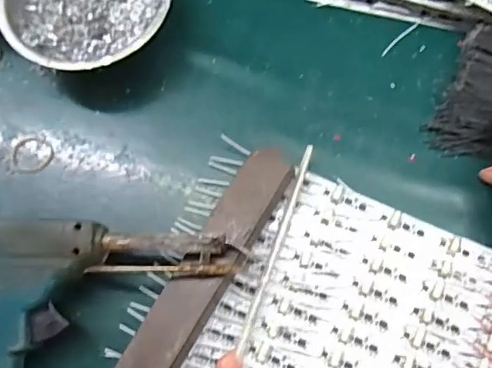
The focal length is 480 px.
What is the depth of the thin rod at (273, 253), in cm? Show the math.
Edges: (311, 145), (237, 357)
Real size ≈ 16.0 cm
Size in the image = √((311 - 237)² + (357 - 145)²) = 225 px
Distance from the camera = focal length · real size / size in the image = 480 · 16.0 / 225 = 34.1 cm
